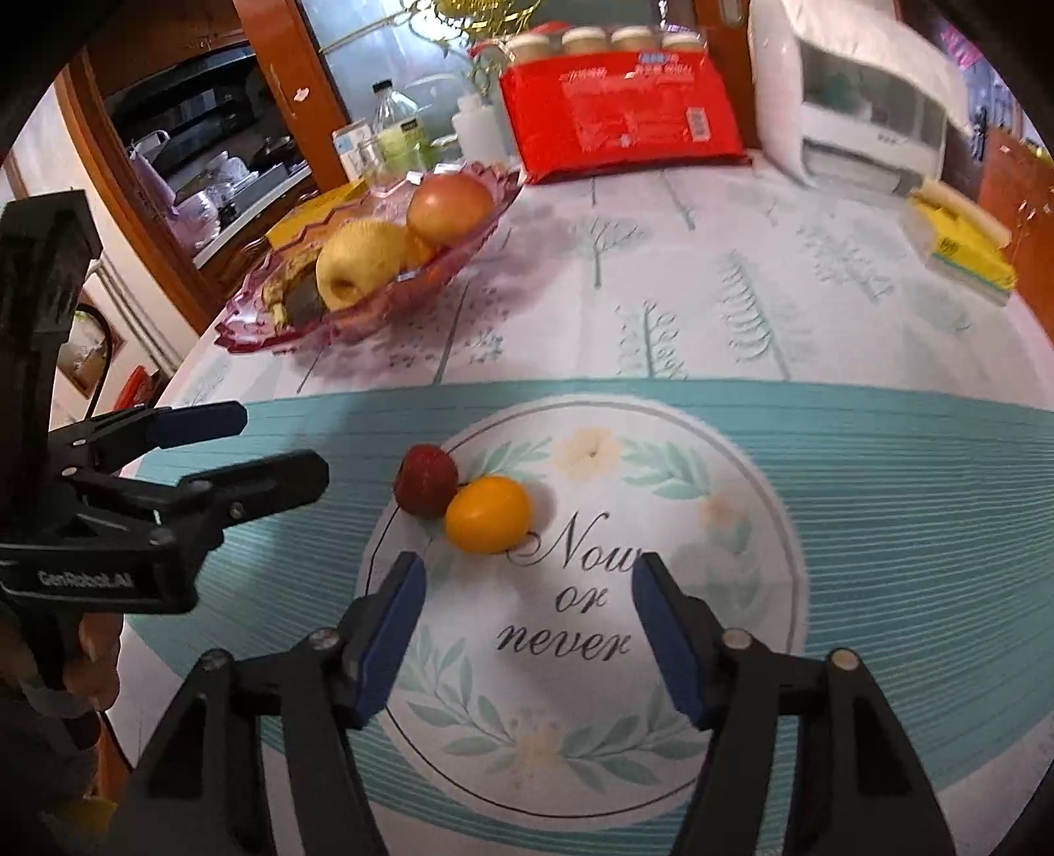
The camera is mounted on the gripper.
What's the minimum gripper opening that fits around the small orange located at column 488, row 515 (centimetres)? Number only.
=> 3.5
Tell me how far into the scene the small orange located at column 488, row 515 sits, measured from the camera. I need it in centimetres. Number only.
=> 15.7
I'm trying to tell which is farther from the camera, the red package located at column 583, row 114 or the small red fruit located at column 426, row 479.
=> red package
